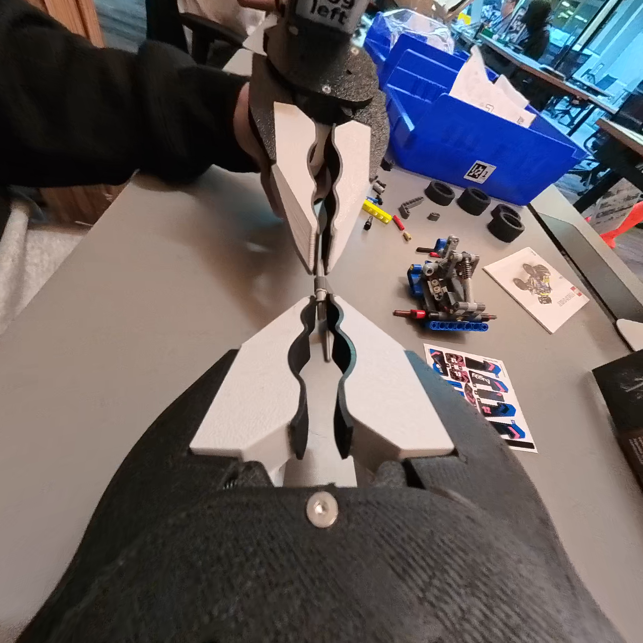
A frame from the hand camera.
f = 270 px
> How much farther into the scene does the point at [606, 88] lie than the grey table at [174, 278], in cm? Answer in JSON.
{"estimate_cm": 388.8}
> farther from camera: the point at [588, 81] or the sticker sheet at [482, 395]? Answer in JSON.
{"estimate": "point at [588, 81]"}
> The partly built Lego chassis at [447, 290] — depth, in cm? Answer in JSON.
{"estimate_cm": 24.9}
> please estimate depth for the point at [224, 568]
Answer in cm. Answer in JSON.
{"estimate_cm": 4.3}
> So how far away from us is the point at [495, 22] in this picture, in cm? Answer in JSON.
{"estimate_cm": 327.0}
